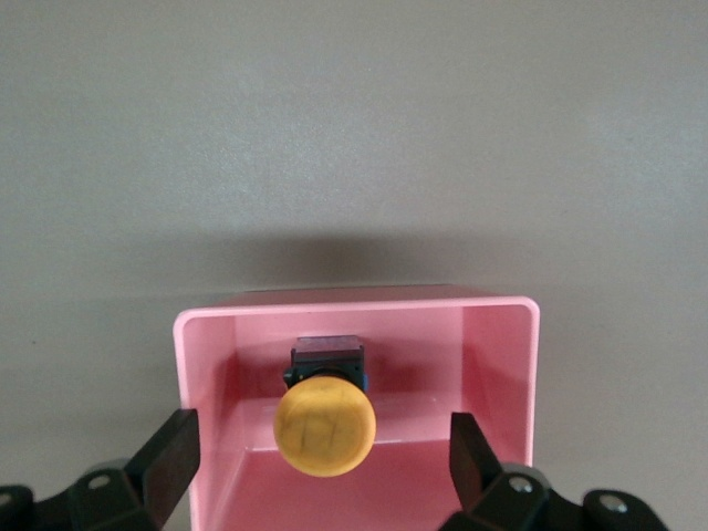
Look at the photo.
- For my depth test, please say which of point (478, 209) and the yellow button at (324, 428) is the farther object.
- point (478, 209)
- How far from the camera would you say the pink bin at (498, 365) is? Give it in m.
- 0.208 meters
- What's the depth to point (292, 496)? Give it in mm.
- 213 millimeters
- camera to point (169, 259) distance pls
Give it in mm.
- 227 millimeters
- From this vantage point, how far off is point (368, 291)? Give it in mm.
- 220 millimeters
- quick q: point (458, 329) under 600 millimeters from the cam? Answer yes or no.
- yes
